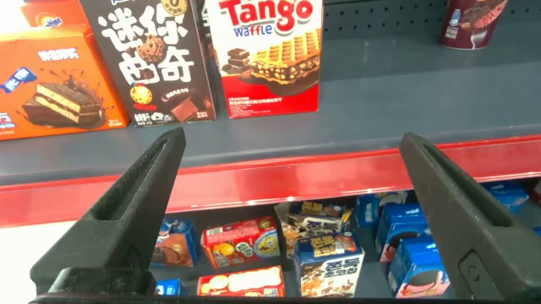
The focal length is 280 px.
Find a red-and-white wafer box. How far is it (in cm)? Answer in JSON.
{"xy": [270, 55], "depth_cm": 26.0}
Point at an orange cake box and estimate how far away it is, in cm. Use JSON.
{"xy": [51, 80], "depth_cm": 26.9}
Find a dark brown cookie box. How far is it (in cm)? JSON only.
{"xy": [152, 62], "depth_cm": 25.9}
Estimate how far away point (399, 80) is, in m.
0.35
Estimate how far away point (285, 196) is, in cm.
25.9
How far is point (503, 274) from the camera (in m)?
0.07
